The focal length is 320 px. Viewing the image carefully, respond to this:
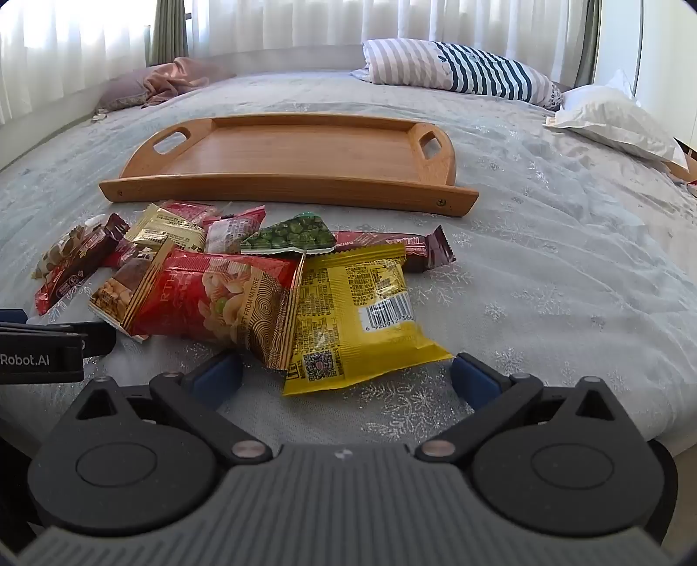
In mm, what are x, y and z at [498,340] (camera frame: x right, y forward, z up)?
(82, 159, -33)

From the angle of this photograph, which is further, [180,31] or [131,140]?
[180,31]

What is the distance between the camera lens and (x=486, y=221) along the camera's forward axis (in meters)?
0.26

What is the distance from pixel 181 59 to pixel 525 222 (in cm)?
164.4

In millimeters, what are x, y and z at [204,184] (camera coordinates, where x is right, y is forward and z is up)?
(-128, 268, 85)

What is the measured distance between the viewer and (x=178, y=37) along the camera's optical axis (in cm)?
121.3

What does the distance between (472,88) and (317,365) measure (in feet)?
4.38

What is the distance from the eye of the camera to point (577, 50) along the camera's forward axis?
1152 millimetres

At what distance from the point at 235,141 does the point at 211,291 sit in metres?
0.34

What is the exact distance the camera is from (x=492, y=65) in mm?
1107

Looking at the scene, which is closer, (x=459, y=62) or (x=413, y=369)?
(x=413, y=369)

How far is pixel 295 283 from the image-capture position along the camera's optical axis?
0.16m

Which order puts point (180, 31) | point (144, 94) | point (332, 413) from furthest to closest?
point (180, 31) → point (144, 94) → point (332, 413)

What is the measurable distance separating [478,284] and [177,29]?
1932 millimetres

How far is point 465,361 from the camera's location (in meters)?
0.12

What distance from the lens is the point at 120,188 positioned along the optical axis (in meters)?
0.27

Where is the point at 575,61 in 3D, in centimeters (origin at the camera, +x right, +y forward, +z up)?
(133.0, 119.8, 125.7)

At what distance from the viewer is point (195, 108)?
700 mm

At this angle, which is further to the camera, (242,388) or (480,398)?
(242,388)

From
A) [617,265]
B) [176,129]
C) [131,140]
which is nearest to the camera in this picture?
[617,265]

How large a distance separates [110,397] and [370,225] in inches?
8.41

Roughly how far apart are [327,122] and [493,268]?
1.179 feet

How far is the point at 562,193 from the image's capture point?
0.33m
